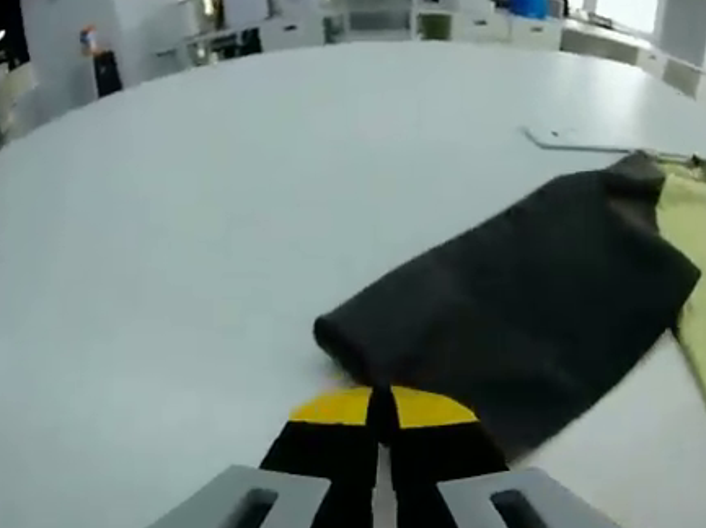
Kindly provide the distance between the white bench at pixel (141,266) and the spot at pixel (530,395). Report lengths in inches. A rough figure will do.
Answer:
approx. 10in
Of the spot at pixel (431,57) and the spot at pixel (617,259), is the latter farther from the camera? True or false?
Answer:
false
